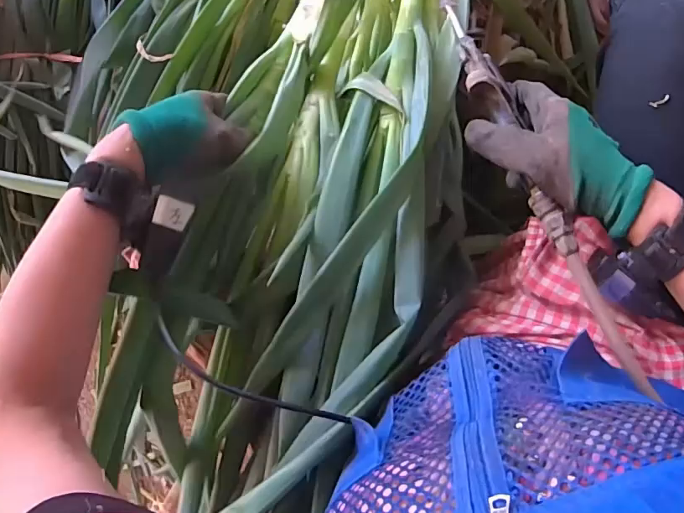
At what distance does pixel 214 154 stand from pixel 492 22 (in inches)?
15.38

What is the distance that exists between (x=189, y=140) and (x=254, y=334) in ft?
0.567

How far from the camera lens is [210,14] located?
0.584m

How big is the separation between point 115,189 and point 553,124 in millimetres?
314

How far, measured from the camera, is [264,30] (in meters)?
0.625

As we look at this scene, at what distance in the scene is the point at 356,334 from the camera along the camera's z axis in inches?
15.68

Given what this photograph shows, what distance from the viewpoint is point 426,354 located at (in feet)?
1.352

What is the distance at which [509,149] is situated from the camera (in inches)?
13.62

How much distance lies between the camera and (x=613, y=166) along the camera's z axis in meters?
0.323

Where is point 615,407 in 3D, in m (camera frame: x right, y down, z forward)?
(0.146, 0.087, 0.246)

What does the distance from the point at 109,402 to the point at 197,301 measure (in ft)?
0.380

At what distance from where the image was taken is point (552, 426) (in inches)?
9.77

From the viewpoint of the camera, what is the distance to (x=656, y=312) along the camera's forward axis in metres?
0.344

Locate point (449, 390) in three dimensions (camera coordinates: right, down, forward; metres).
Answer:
(0.071, 0.093, 0.341)

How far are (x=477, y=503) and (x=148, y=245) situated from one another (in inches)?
10.72

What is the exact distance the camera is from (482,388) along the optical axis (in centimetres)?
32.9

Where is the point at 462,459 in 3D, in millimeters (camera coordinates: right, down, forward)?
(58, 106, 247)
